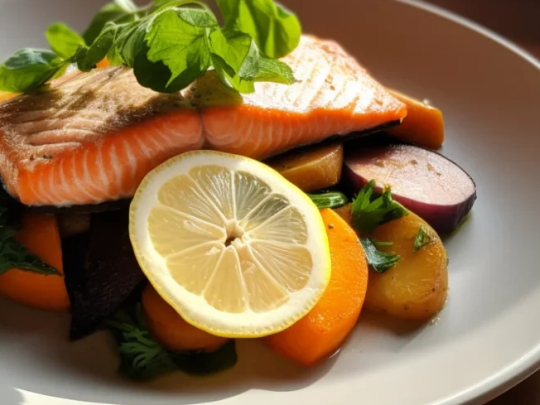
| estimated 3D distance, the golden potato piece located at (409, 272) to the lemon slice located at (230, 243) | 5.9 centimetres |
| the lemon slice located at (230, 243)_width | 6.3 centimetres |
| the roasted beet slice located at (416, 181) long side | 4.7 centimetres |
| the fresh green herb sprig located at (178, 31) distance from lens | 33.7 centimetres |
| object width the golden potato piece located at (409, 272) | 3.3 centimetres |
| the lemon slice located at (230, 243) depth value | 32.6 centimetres |
